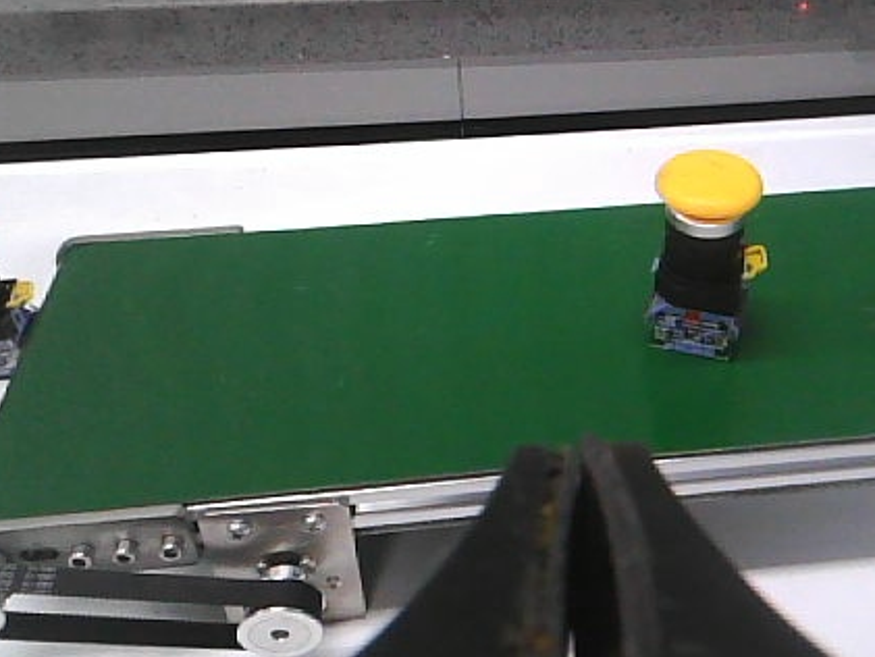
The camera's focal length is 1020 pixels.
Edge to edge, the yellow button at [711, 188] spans 3.6 centimetres.
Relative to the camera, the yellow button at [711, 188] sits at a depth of 35.4 centimetres.
